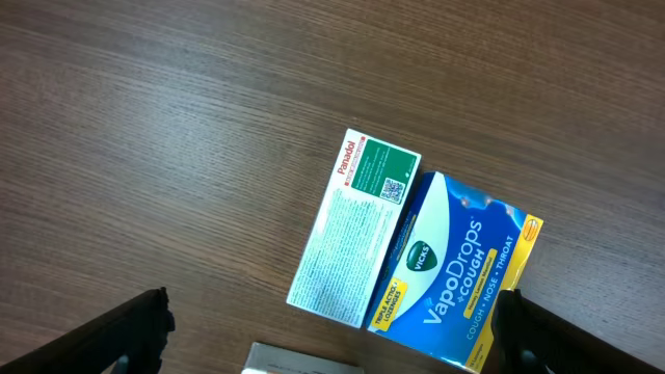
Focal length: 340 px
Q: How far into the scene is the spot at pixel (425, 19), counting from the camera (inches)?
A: Approx. 9.8 inches.
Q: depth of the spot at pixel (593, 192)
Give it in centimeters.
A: Approx. 25.2 centimeters.
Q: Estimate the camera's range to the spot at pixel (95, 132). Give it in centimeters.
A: Approx. 23.4 centimeters.
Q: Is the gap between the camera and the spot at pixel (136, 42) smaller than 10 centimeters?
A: No.
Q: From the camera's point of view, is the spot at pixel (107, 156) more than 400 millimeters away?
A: No.
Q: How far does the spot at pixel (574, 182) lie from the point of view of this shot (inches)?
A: Approx. 9.9 inches.
